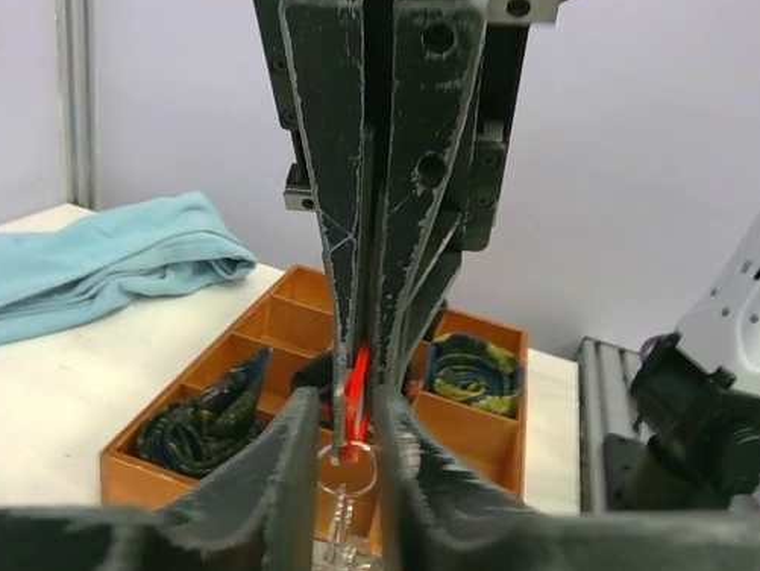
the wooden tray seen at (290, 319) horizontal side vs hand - left
